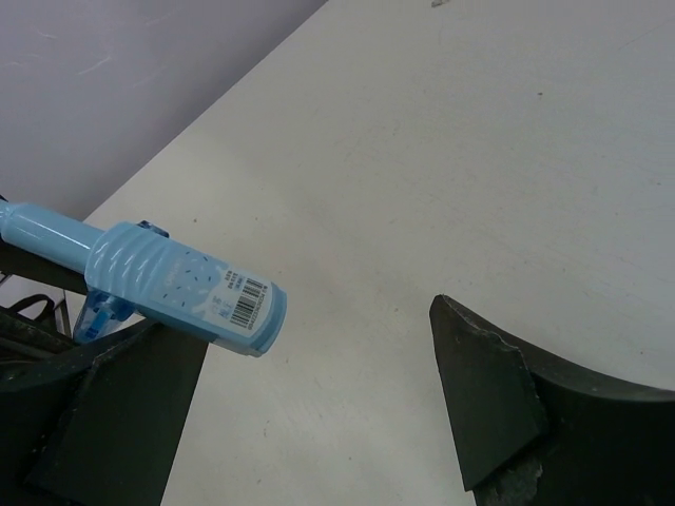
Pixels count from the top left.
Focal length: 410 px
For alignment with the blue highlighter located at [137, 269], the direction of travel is left.
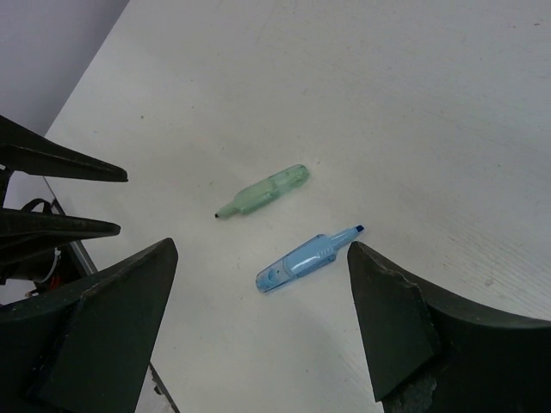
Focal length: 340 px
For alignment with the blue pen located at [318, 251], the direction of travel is right.
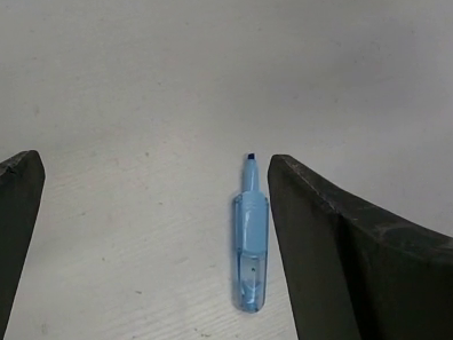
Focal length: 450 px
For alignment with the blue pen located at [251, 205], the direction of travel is right.
